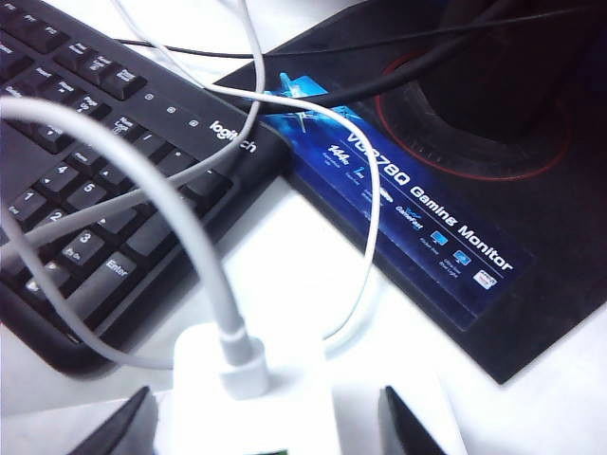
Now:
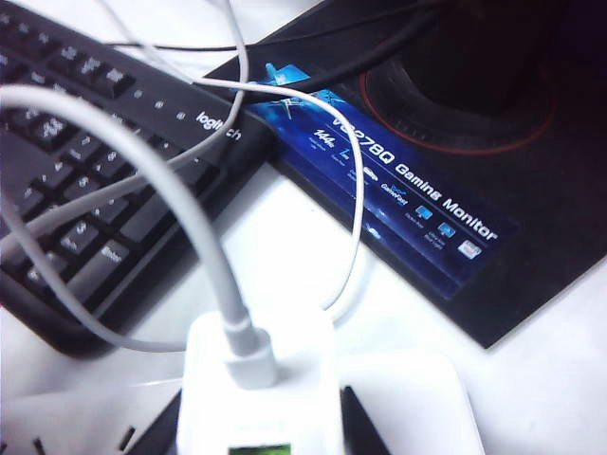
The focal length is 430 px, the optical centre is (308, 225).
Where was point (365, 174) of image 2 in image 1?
[380, 195]
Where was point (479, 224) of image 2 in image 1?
[494, 253]
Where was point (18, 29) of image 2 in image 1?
[24, 19]
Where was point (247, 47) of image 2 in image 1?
[263, 56]
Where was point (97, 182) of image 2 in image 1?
[103, 188]
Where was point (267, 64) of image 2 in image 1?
[282, 74]
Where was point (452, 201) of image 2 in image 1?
[468, 228]
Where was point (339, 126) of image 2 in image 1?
[353, 143]
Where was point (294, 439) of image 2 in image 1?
moved
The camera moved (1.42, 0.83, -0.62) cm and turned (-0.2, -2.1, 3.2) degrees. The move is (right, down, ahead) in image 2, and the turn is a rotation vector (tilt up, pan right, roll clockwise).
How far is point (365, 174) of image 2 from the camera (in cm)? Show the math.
Match in image 1: (380, 195)
Lens distortion: small
Corrected for the turn = (380, 195) rotated by (0.2, 2.1, -3.2) degrees = (394, 189)
Parallax in x = 394 − 365 = 29 px
Pixels from centre = 394 − 308 = 86 px
Depth = (focal length × move right − pixels from centre × move ahead) / parallax = (430 × 1.42 − 86 × (-0.62)) / 29 = (610.6 − (-53.32)) / 29 = 663.92 / 29 = 22.9 cm
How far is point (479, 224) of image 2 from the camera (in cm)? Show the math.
Match in image 1: (494, 253)
Lens distortion: small
Corrected for the turn = (494, 253) rotated by (0.2, 2.1, -3.2) degrees = (514, 241)
Parallax in x = 514 − 479 = 35 px
Pixels from centre = 514 − 308 = 206 px
Depth = (focal length × move right − pixels from centre × move ahead) / parallax = (430 × 1.42 − 206 × (-0.62)) / 35 = (610.6 − (-127.72)) / 35 = 738.32 / 35 = 21.1 cm
